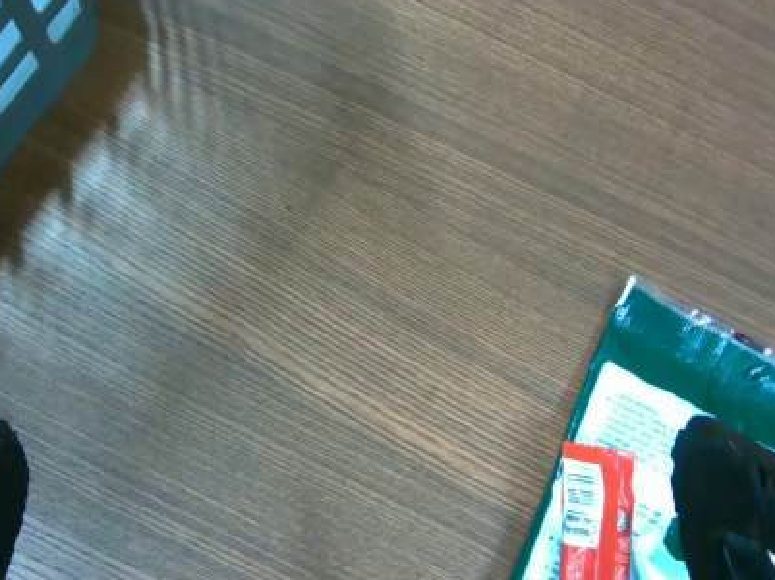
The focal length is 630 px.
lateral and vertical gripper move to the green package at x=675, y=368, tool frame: Right 151 mm; down 113 mm.
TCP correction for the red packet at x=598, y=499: Right 107 mm; down 153 mm.
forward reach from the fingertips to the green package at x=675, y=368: 165 mm.
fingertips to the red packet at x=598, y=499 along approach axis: 124 mm.
